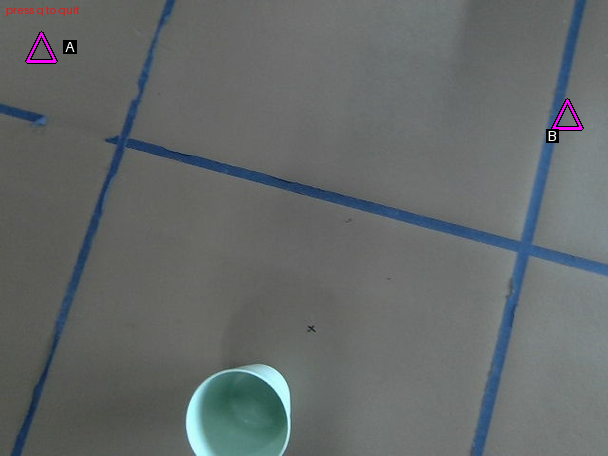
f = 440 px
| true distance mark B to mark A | 0.539m |
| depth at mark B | 0.410m |
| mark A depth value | 0.469m |
